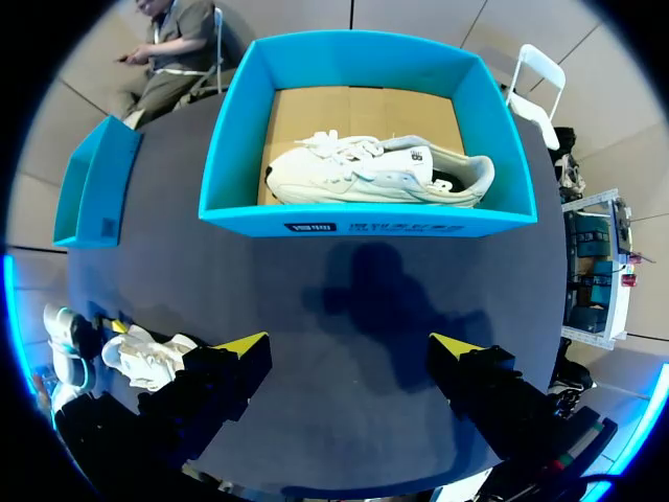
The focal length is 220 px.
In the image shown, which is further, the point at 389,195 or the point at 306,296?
the point at 306,296

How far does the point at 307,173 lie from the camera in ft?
0.808

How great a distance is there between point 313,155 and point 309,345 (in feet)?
0.876

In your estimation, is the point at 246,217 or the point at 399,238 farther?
the point at 399,238

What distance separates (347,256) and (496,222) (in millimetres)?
205

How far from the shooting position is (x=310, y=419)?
30.4 centimetres

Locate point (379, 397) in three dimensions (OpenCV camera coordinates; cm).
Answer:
(5.1, 23.4, 31.0)

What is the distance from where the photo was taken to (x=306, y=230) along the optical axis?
0.883ft

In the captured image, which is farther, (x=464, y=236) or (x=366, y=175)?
(x=464, y=236)

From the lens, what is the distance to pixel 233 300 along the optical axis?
0.310 meters

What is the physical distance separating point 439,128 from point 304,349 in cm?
44.5

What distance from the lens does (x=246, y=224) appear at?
0.215 metres

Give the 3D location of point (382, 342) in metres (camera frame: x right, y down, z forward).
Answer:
(0.050, 0.129, 0.314)

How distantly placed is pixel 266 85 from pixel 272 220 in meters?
0.276

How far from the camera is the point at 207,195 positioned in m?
0.179

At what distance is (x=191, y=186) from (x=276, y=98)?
228 mm

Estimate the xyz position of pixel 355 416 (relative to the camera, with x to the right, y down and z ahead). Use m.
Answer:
(0.011, 0.274, 0.307)

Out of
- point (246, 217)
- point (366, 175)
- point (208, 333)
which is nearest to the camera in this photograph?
point (246, 217)

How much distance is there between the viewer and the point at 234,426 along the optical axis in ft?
0.972

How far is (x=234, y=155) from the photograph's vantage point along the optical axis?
0.739 ft

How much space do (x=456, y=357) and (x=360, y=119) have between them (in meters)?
0.372

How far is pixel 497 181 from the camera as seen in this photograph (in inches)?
10.14

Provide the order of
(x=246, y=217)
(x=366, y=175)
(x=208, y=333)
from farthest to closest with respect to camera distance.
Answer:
(x=208, y=333) → (x=366, y=175) → (x=246, y=217)
